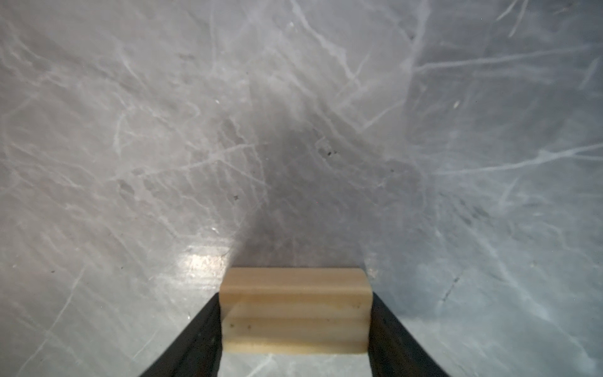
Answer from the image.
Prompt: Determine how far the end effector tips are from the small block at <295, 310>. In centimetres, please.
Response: 1.4

